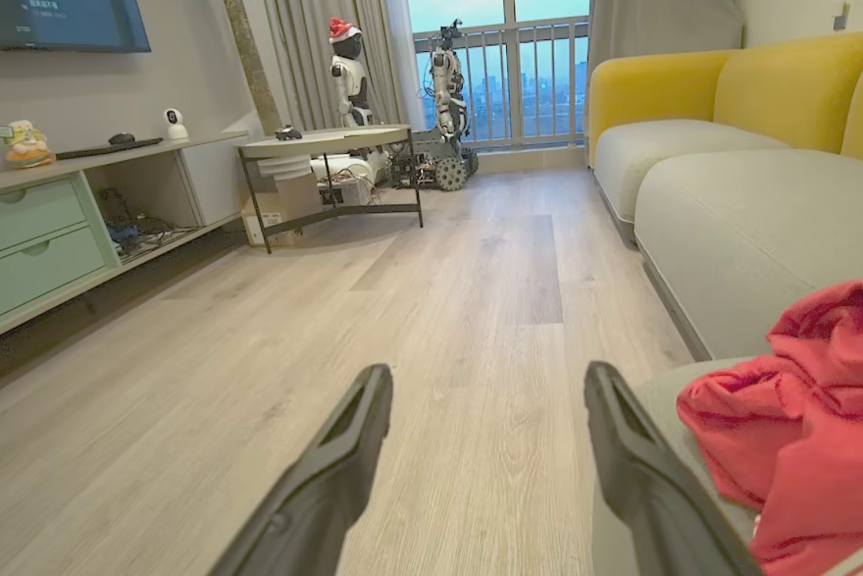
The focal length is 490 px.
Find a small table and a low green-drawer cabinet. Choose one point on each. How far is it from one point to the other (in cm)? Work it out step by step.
Small table: at (324, 146), depth ≈ 201.1 cm
Low green-drawer cabinet: at (6, 241), depth ≈ 127.7 cm
Offset across the image ≈ 78.4 cm
Depth offset = 201.1 - 127.7 = 73.4 cm
Straight-line distance = √(offset across the image² + depth offset²) = √(78.4² + 73.4²) = 107.4 cm
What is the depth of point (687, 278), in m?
1.072
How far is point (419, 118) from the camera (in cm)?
359.7
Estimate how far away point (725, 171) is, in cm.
123.0
